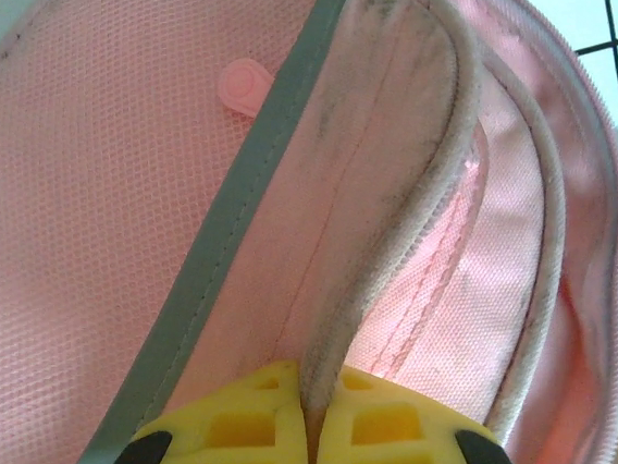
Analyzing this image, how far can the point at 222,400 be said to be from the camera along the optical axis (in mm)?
73

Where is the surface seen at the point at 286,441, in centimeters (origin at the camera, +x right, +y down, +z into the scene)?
(-0.3, 3.0, 6.2)

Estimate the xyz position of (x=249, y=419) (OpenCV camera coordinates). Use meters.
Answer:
(-0.010, 0.031, 0.071)

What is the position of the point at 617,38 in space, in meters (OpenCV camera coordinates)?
(0.195, -0.122, 0.275)

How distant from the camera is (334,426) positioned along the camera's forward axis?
0.217 ft

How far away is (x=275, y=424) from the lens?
0.223 ft

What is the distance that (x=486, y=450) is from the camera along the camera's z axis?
6.0cm

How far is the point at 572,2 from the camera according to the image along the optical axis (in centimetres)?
26.6

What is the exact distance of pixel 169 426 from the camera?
6.5 cm

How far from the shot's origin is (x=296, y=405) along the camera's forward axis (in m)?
0.07

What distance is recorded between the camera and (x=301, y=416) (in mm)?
69

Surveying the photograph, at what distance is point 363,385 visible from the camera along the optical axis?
8.0cm
